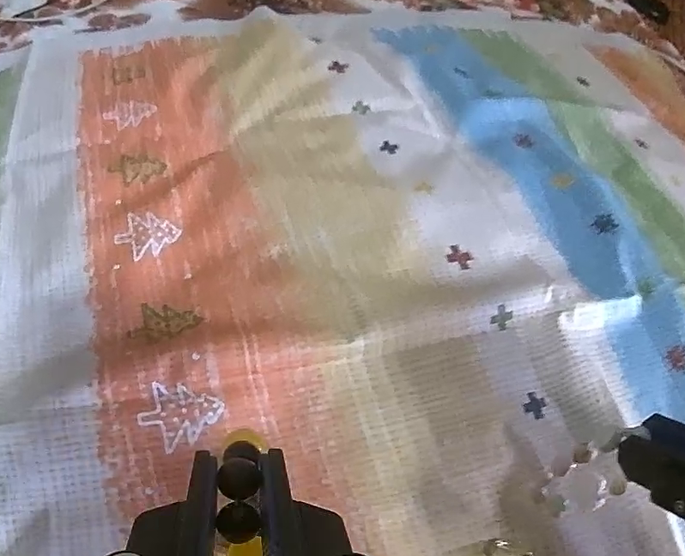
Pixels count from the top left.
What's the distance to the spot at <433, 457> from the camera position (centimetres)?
roughly 25.4 centimetres
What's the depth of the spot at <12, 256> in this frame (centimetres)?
roughly 28.5 centimetres
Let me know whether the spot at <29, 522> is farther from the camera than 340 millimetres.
no
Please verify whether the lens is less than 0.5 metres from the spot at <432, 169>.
yes
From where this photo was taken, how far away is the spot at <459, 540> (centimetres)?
roughly 22.9 centimetres
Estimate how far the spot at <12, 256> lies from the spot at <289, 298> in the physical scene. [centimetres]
roughly 17.8 centimetres
